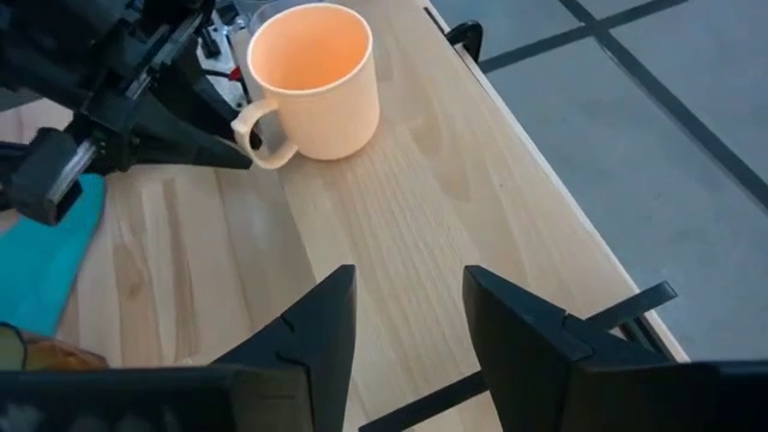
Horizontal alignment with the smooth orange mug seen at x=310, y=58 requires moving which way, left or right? I'd say left.
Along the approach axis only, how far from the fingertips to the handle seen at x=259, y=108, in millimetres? I'd say 171mm.
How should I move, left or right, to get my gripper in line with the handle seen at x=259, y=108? Hmm, left.
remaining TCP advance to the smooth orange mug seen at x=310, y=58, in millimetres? Approximately 221mm.
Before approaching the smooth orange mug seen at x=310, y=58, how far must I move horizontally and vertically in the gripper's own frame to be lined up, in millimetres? The gripper should go 65mm to the left and 63mm up.
